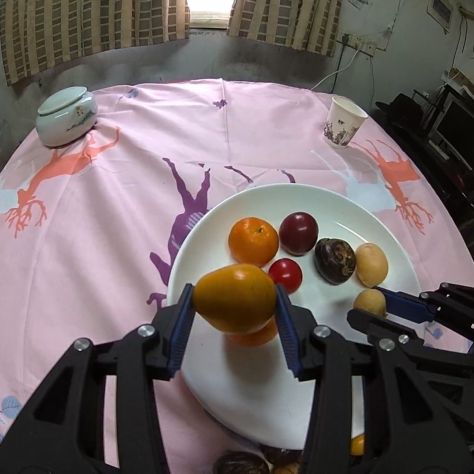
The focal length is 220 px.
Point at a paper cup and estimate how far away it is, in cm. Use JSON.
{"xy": [345, 117], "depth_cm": 30.7}
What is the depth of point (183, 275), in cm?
17.0
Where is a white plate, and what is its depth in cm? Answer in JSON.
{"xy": [248, 387], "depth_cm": 14.2}
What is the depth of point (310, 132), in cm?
37.7
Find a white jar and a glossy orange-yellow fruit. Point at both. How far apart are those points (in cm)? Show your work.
White jar: pixel (68, 114), depth ≈ 26.9 cm
Glossy orange-yellow fruit: pixel (252, 241), depth ≈ 18.5 cm
Offset across the image ≈ 36.8 cm
Depth offset = 26.9 - 18.5 = 8.4 cm
Distance = √(offset across the image² + depth offset²) = √(36.8² + 8.4²) = 37.7 cm
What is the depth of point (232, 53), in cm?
75.1
